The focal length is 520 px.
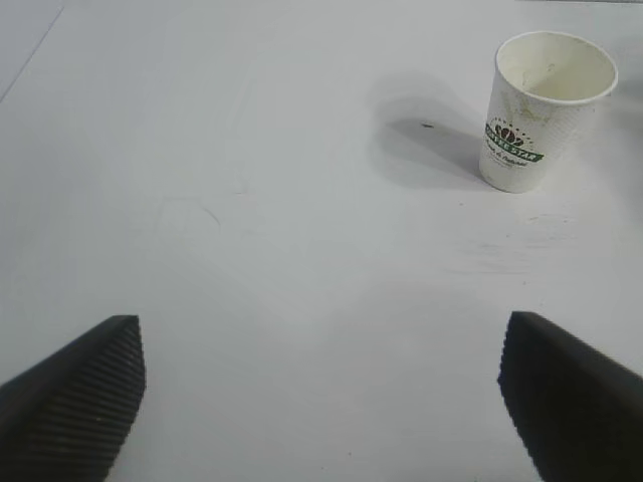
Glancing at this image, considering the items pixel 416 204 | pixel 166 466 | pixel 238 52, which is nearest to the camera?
pixel 166 466

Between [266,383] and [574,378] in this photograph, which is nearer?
[574,378]

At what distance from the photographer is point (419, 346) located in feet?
1.258

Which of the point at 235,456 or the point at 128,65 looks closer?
the point at 235,456

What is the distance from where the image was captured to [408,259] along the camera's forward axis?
42.7 cm

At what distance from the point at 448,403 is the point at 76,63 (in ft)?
1.683

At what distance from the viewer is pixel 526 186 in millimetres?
458

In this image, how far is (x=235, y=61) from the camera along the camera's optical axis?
57.2 cm

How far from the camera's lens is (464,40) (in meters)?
0.591

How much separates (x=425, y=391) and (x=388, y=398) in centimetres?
2.7

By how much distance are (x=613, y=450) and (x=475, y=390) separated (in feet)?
0.982

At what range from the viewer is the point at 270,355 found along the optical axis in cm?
38.0

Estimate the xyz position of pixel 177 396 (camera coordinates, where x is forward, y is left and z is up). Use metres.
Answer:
(0.365, 0.105, -0.118)

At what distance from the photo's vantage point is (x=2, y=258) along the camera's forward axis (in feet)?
1.411

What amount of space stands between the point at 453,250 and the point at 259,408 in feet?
0.649

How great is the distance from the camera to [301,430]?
0.351m

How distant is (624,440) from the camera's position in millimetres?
80

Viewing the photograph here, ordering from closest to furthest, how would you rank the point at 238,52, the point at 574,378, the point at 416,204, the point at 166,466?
the point at 574,378 < the point at 166,466 < the point at 416,204 < the point at 238,52

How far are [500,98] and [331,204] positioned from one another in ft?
0.535

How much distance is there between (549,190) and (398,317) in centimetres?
19.1

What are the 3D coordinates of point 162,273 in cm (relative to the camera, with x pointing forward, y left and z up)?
(42.1, 13.4, -3.8)

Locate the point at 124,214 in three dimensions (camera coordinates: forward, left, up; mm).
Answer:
(455, 178, 11)

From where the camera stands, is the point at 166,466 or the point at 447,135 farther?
the point at 447,135
